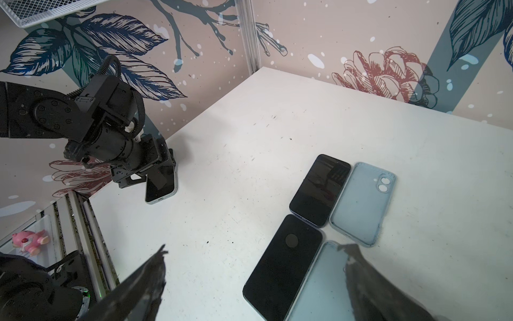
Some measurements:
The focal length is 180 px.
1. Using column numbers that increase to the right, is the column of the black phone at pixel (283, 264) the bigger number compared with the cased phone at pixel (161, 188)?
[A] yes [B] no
A
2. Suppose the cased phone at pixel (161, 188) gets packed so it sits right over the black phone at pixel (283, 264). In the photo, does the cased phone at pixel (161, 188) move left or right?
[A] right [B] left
A
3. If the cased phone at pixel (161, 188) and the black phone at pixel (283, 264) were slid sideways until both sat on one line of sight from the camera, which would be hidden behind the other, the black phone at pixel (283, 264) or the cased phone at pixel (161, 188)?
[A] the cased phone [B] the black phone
A
